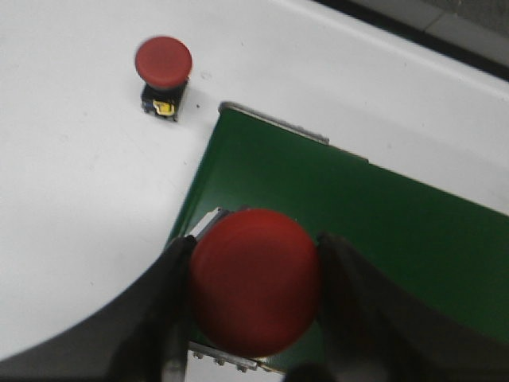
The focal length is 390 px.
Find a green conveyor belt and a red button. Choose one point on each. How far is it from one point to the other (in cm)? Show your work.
Green conveyor belt: at (382, 231), depth ≈ 27.3 cm
Red button: at (254, 290), depth ≈ 10.2 cm
Gap in the image plane ≈ 8.9 cm
Depth gap = 27.3 - 10.2 = 17.1 cm
Total distance = sqrt(gap in the image plane^2 + depth gap^2) = sqrt(8.9^2 + 17.1^2) = 19.3 cm
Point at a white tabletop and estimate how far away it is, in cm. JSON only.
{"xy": [71, 207], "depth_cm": 30.3}
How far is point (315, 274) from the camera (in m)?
0.109
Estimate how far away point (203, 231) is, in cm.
16.3
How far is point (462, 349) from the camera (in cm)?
6.3
